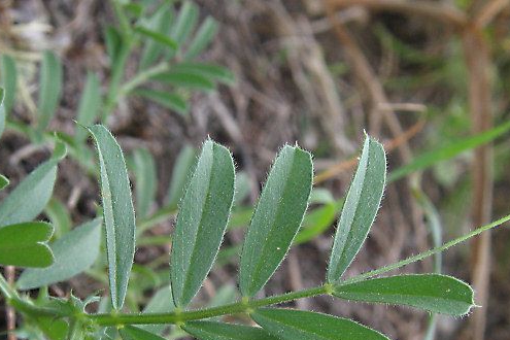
How much length does the narrow elongated leaflet at (x=115, y=212) have?

I'd guess 0.7 inches.

Please report the distance between the lens and the narrow elongated leaflet at (x=115, y=212).

Roughly 4.8 inches.

